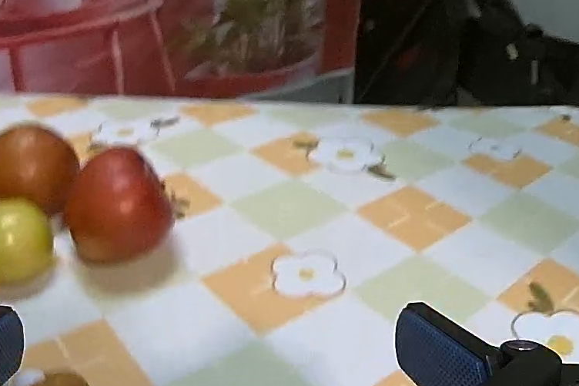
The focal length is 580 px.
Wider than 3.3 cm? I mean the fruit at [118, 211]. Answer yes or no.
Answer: yes
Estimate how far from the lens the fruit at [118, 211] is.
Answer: 29 cm
